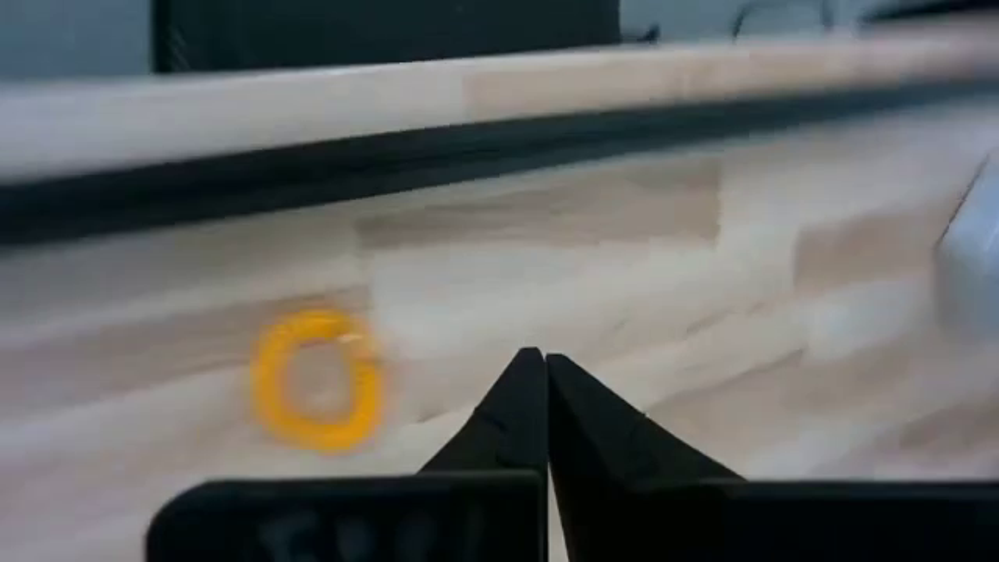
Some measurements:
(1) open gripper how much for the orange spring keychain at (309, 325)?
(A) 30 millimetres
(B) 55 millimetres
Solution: (B)
